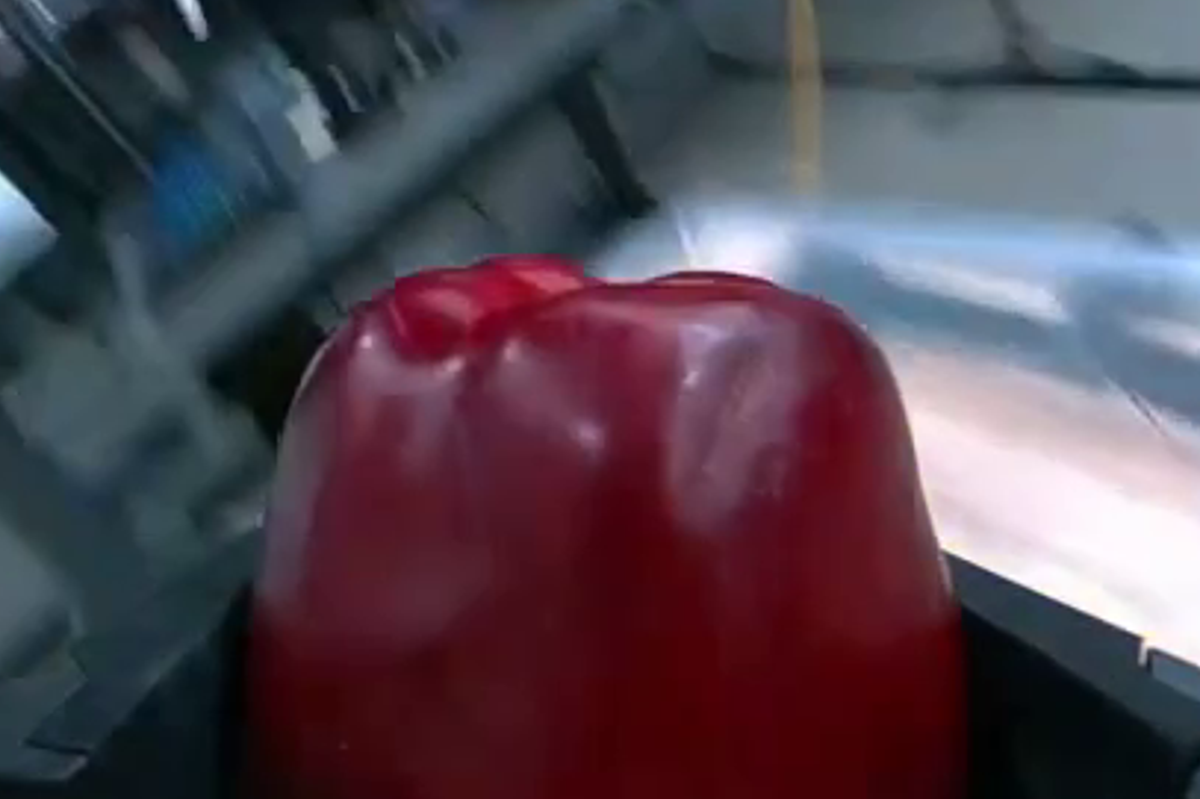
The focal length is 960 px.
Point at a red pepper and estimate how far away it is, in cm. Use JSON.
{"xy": [602, 638], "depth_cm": 6.7}
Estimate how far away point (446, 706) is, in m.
0.069
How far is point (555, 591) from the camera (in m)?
0.068
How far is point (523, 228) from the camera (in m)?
2.869
